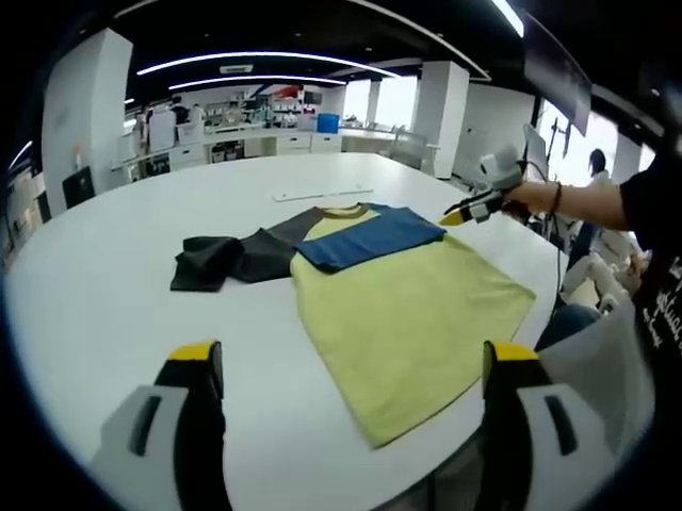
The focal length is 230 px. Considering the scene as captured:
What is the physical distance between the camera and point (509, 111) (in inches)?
125.78

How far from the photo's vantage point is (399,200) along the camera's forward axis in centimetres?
62.0

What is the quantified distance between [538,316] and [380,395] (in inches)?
12.17

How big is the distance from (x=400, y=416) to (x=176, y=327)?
266mm

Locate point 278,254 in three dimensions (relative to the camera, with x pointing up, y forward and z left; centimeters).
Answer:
(-0.7, 32.8, 10.9)

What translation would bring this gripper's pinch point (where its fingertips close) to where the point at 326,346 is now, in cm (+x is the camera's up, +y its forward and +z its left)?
(-5.2, 9.9, 2.3)

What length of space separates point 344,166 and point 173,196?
26.44 inches

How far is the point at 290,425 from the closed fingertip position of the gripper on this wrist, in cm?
11.4

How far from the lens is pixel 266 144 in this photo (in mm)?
2484

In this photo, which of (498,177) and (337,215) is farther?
(337,215)

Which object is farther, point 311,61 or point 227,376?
point 311,61

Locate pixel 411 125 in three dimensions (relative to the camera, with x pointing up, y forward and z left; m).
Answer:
(2.821, 4.398, -1.379)

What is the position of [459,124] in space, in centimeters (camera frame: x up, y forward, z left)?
(268.8, 384.9, -232.4)

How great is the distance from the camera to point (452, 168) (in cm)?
434.5

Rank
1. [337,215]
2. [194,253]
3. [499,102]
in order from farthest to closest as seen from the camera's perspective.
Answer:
[499,102], [337,215], [194,253]

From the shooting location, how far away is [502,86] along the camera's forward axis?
121.91 inches

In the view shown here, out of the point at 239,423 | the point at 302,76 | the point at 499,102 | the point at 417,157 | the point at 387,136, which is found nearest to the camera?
the point at 239,423

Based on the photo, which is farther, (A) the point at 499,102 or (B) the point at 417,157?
(A) the point at 499,102

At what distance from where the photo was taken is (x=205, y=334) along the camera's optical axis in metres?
0.205

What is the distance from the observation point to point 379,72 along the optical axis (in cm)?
489.0

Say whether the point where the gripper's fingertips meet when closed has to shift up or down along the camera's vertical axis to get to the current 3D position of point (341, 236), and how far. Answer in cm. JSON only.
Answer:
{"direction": "up", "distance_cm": 7.4}

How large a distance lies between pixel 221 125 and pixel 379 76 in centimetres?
457.2

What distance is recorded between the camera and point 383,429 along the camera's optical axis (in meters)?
0.149

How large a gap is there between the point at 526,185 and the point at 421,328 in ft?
1.021

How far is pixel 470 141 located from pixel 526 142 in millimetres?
4661

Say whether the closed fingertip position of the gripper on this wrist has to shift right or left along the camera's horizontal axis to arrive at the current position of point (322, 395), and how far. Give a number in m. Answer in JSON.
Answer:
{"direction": "left", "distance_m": 0.024}

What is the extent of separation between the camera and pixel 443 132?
378.9cm
